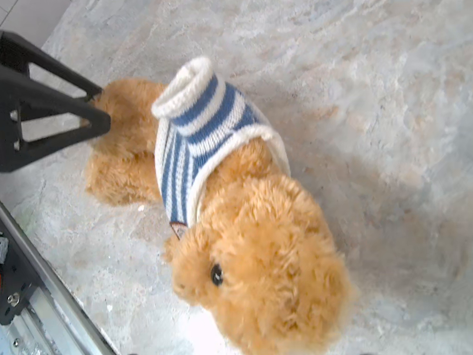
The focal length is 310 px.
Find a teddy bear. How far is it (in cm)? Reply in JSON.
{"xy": [189, 150], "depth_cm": 22.5}
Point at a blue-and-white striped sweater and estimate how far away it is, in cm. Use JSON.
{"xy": [211, 121], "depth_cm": 21.7}
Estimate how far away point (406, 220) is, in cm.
26.1
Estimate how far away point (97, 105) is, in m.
0.276
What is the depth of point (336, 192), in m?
0.291
